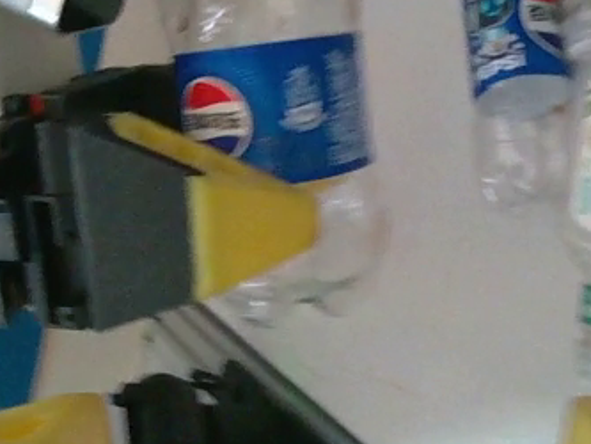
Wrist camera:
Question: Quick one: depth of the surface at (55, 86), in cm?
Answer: 23 cm

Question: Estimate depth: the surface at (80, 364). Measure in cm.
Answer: 86 cm

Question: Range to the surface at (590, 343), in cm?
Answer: 33 cm

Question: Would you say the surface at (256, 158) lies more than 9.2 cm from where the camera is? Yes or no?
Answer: yes

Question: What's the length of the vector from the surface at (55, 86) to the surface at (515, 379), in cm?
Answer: 31 cm

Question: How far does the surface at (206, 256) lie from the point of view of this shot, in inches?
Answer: 8 in

